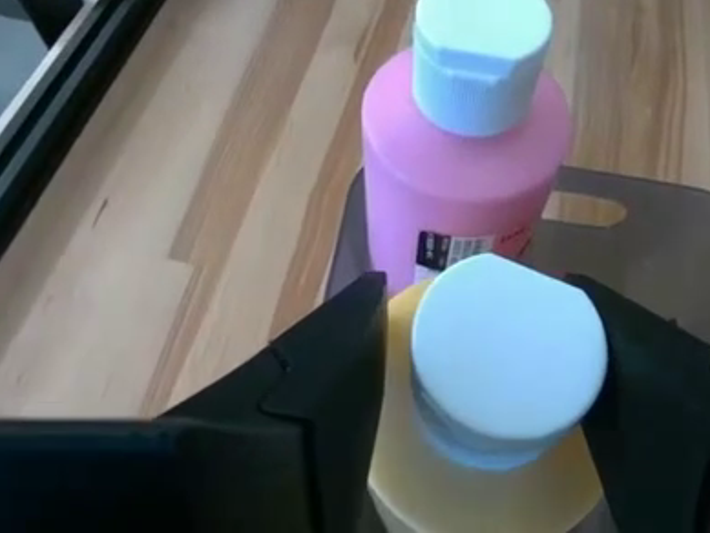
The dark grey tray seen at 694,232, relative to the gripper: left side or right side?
right
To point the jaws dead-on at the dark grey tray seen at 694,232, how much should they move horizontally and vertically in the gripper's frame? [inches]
3.4 inches to the right, then 1.0 inches down
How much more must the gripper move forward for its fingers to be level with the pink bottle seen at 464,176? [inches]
1.0 inches
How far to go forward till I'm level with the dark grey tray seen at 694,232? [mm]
99 millimetres
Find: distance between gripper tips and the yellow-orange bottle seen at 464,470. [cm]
2.8 centimetres
